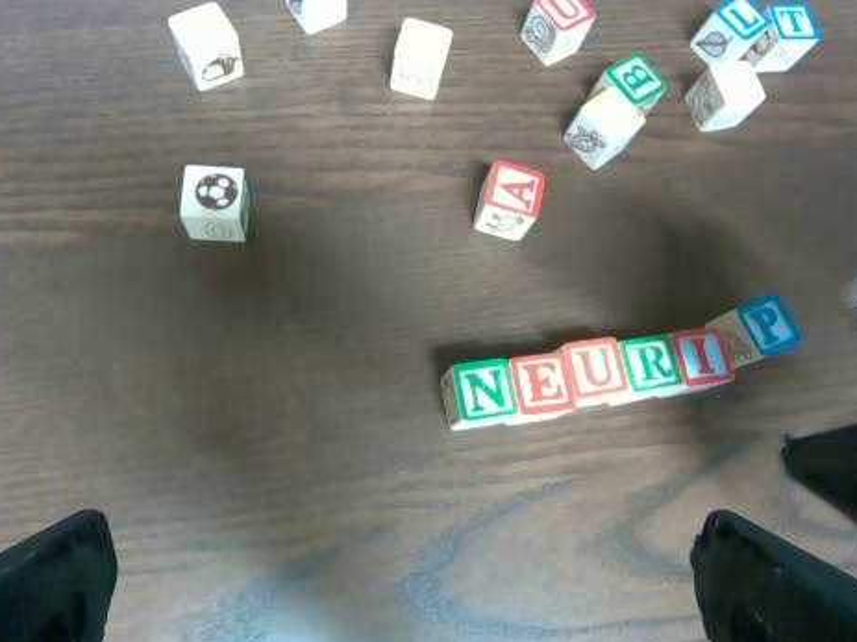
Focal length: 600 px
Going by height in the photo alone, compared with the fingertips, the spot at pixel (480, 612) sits lower.
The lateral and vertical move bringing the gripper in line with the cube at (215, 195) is 9.4 cm left and 0.1 cm up.
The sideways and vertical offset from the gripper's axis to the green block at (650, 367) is 13.0 cm right and 8.0 cm down.
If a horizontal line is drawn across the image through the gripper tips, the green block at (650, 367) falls above it.
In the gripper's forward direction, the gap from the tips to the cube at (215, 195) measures 23.7 cm.
